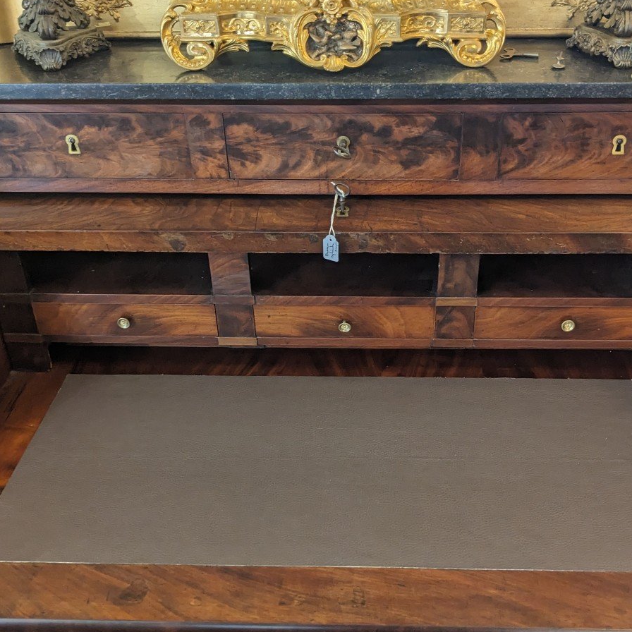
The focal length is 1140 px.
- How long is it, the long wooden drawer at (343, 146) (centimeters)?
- 28.0 centimeters
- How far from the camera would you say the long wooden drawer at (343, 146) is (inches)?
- 54.5 inches
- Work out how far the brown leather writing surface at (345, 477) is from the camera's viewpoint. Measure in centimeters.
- 134.5 centimeters
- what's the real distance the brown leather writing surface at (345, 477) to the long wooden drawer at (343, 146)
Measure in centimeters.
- 39.5 centimeters
